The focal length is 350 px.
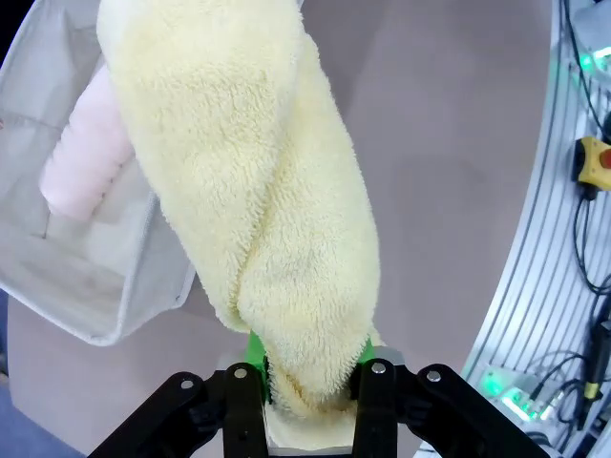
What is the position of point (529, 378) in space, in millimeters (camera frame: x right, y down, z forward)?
(402, 256, 489)

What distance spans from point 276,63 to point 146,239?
174 millimetres

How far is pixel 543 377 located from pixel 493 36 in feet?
1.865

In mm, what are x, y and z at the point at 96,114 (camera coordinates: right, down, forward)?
(-194, -112, 271)

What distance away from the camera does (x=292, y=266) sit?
0.096 meters

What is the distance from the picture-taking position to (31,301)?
0.223 metres

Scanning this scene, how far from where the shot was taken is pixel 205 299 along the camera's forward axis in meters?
0.352

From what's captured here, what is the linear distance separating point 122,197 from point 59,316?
158 millimetres

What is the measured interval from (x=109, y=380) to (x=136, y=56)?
0.419m

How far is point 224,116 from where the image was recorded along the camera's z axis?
0.081m

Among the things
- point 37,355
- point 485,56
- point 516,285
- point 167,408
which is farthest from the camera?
point 516,285

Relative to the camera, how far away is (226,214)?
8.9 centimetres

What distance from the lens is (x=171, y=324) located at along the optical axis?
1.165 feet

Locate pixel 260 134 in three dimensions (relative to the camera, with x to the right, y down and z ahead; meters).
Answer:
(-0.011, -0.025, 0.085)

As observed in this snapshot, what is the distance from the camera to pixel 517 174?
338 millimetres

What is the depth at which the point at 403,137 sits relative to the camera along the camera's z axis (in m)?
0.338

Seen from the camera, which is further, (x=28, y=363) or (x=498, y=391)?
(x=498, y=391)

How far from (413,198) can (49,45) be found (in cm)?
41.7

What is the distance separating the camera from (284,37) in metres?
0.082

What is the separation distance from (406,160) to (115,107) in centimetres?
29.1

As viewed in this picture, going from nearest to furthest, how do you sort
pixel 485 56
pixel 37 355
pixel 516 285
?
1. pixel 485 56
2. pixel 37 355
3. pixel 516 285

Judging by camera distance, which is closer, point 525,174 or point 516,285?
point 525,174
